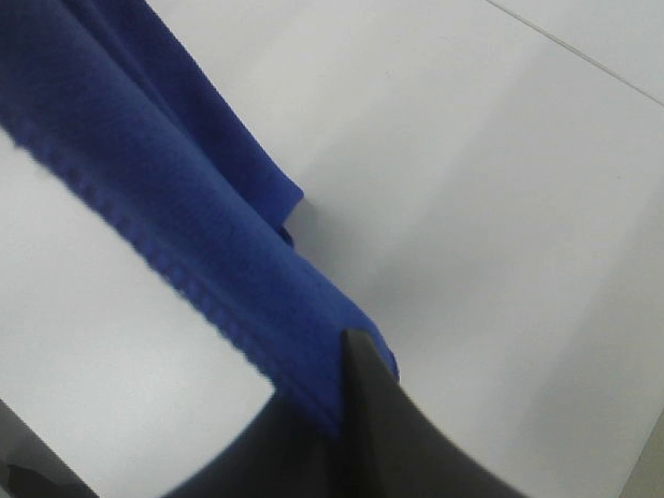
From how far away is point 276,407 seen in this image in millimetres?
87

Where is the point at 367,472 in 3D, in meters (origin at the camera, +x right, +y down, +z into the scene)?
(0.005, 0.029, 0.072)

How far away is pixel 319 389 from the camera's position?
93 mm

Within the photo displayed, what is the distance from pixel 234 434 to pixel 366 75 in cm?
34.0

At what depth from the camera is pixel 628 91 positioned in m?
0.50

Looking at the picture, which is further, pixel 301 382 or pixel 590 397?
pixel 590 397

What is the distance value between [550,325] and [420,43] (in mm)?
285

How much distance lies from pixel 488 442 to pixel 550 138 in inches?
10.68

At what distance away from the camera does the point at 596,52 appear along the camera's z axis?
50.6cm

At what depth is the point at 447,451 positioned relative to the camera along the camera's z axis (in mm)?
75

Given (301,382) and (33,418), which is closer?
(301,382)

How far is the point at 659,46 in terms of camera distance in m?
0.50

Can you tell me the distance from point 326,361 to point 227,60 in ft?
1.53

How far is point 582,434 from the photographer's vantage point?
44.0cm

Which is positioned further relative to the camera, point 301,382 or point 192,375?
point 192,375

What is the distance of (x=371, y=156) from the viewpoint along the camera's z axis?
0.49 meters

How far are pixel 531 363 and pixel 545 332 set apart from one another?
2.9 centimetres

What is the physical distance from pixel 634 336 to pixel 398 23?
0.35 m

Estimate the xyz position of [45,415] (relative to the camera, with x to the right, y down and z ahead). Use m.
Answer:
(-0.234, 0.136, 0.449)

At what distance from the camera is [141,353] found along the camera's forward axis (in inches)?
17.95

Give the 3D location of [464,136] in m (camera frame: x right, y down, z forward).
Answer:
(0.122, -0.103, 0.492)
